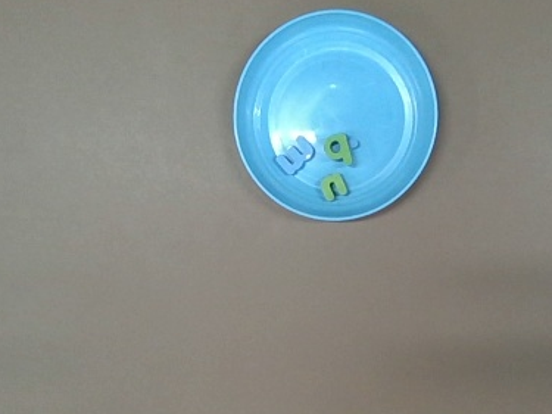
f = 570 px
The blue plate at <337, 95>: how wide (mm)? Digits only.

199

